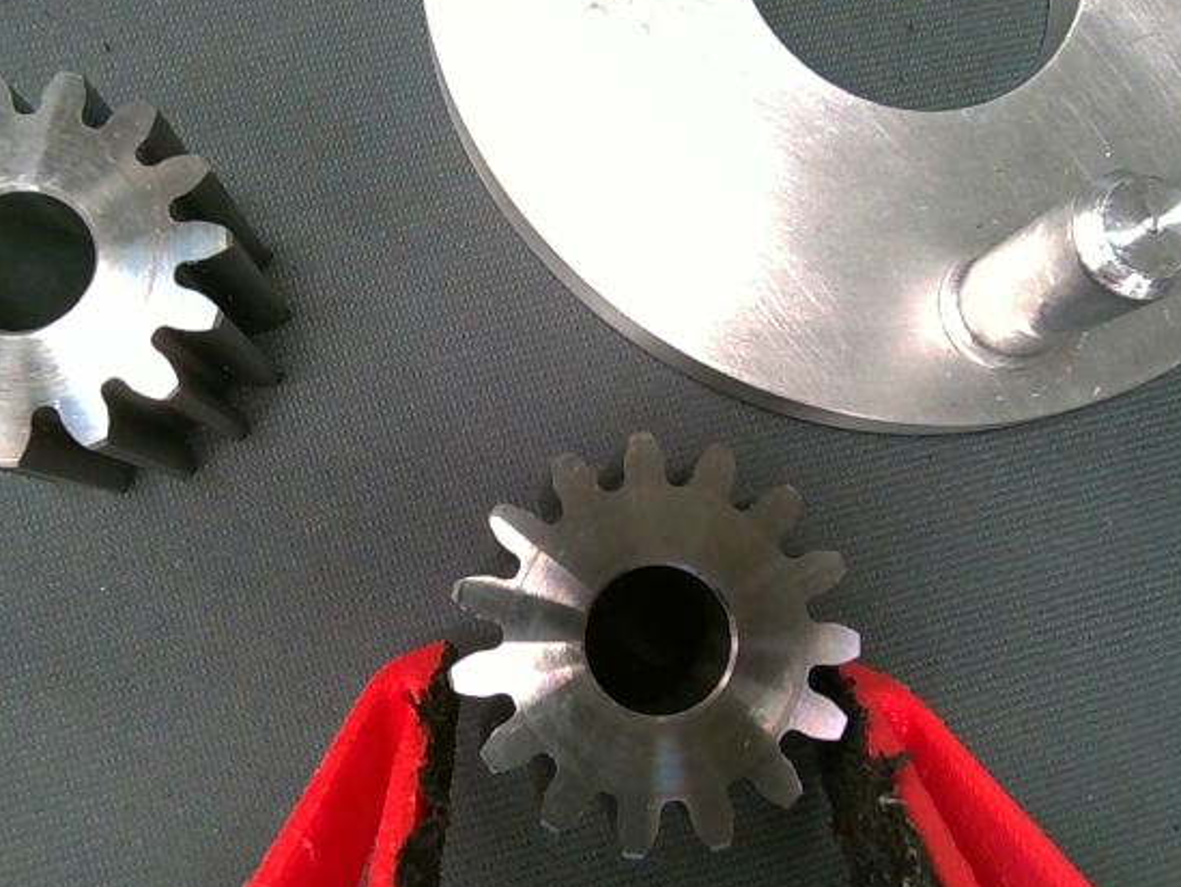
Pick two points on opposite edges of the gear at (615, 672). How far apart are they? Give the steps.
Actual span ≈ 3.9 cm
Endpoints: (486, 763), (784, 554)
Span in pixels = √((784 − 486)² + (763 − 554)²) = 364 px
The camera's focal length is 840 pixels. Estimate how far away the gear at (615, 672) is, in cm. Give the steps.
Depth = focal length × actual span / span in pixels = 840 × 3.9 / 364 = 9.0 cm
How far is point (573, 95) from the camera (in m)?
0.11
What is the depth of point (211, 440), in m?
0.11
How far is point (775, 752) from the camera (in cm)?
8.7
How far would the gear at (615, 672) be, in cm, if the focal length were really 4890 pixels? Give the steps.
Depth = focal length × actual span / span in pixels = 4890 × 3.9 / 364 = 52.4 cm
